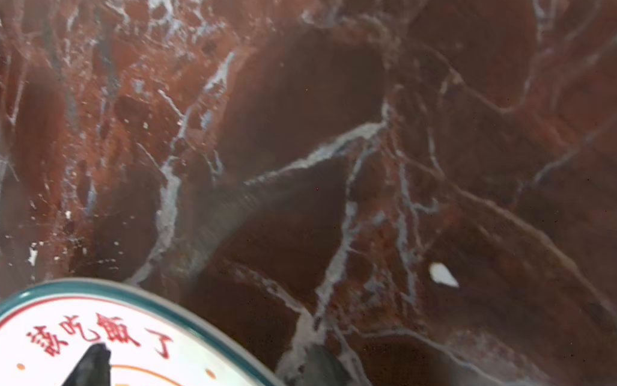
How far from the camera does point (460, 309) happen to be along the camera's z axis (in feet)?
0.459

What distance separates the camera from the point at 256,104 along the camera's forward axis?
16.2cm

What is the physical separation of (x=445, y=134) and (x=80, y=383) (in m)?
0.116

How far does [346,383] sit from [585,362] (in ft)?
0.240

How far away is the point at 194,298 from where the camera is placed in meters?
0.184

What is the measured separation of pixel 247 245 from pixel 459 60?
0.097m

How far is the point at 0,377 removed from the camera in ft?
0.501

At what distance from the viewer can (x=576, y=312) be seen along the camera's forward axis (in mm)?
129

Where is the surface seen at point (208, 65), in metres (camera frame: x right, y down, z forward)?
(-0.044, -0.052, 0.170)

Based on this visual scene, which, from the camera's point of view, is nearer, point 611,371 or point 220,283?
point 611,371

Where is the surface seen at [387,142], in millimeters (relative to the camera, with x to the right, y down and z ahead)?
(24, -16, 143)

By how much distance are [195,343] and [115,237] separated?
112 mm

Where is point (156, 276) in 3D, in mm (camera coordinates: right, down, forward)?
(-75, 38, 194)

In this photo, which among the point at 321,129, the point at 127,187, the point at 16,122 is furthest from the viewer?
the point at 16,122

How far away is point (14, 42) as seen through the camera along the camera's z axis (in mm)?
240

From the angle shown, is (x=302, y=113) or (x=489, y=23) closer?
(x=489, y=23)

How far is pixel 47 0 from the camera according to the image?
0.219m

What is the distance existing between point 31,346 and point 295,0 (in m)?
0.162

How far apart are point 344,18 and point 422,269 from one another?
0.081 metres

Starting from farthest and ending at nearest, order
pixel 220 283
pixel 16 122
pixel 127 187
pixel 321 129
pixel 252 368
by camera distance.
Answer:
pixel 16 122 → pixel 127 187 → pixel 220 283 → pixel 321 129 → pixel 252 368

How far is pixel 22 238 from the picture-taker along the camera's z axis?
24.9 cm

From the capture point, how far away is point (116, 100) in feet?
0.648

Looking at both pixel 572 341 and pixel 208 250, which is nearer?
pixel 572 341
